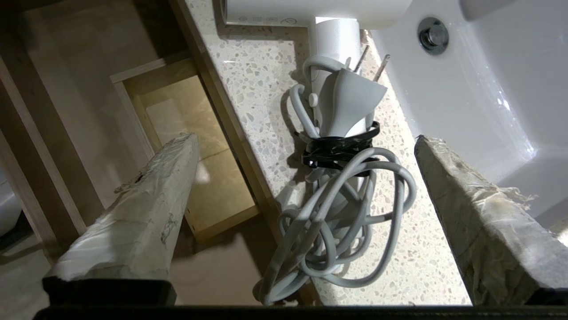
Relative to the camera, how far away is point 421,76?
428mm

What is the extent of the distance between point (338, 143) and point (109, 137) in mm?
663

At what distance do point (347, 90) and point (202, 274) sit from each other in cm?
68.3

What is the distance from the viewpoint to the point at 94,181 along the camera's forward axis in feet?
2.166

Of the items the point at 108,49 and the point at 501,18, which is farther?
the point at 108,49

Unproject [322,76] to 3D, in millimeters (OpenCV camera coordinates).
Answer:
(24, -54, 185)

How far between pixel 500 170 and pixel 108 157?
0.773 m

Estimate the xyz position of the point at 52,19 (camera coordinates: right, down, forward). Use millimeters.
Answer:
(-531, -321, 653)

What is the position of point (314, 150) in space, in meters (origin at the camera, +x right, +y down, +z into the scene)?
(0.019, -0.007, 0.188)

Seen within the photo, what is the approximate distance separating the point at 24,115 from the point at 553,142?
913 millimetres

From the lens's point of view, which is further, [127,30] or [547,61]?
[127,30]

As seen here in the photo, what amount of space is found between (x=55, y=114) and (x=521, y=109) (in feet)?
2.922

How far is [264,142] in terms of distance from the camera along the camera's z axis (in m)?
0.217

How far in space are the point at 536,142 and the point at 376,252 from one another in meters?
0.352

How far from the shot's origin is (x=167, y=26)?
703 millimetres

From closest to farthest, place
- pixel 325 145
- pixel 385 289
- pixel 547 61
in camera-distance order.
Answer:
1. pixel 325 145
2. pixel 385 289
3. pixel 547 61

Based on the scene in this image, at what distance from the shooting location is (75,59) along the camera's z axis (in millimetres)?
659

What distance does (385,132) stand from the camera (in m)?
0.243

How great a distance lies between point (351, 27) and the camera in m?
0.197

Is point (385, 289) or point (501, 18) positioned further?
point (501, 18)

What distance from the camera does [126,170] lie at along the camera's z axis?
0.679 m

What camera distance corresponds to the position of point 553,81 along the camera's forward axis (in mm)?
366

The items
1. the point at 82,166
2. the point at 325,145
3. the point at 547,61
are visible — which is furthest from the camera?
the point at 82,166
